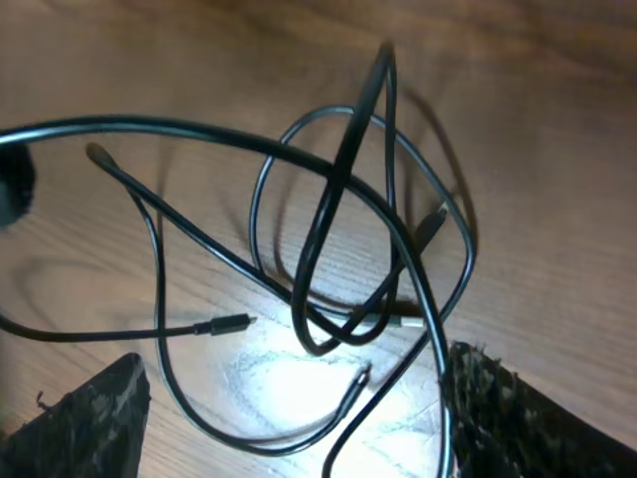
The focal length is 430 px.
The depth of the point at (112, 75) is 30.0 centimetres.
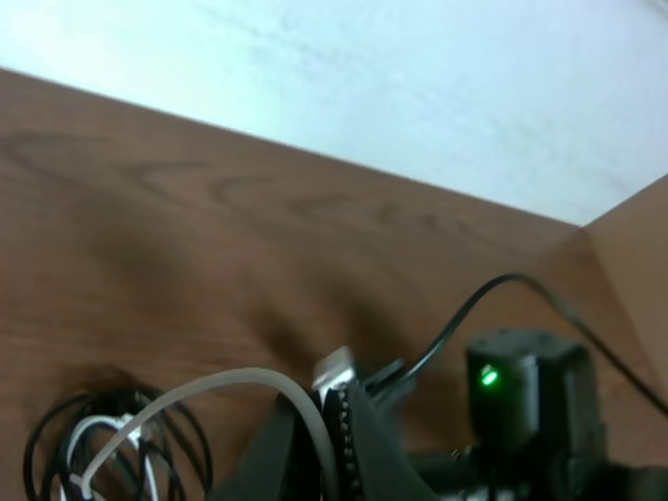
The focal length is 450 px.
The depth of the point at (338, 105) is 57.4 centimetres.
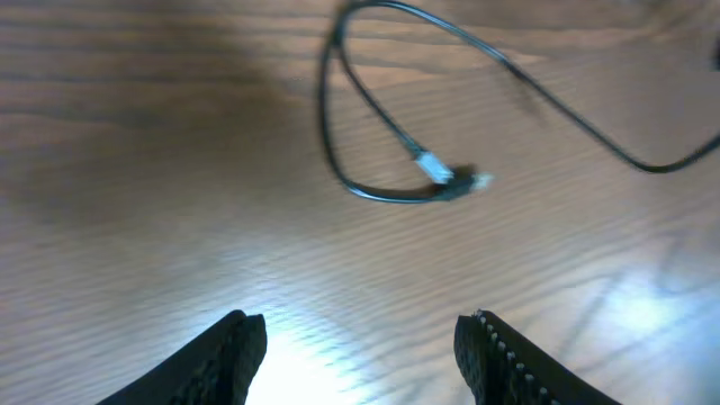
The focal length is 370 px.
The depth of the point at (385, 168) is 22.2 centimetres.
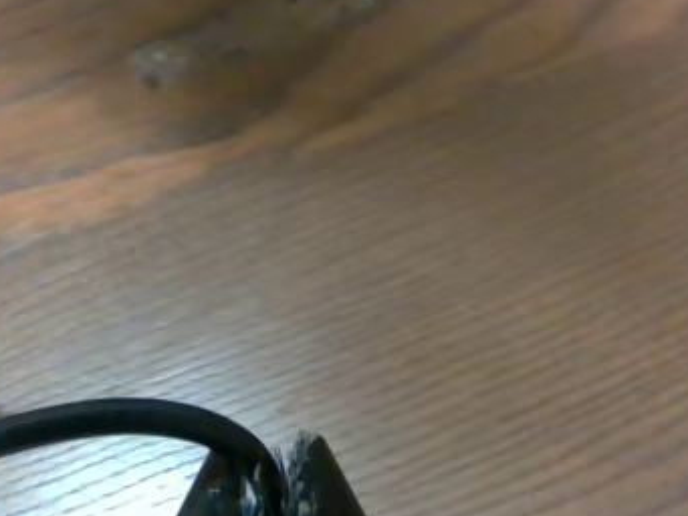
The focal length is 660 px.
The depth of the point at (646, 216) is 24.8 centimetres.
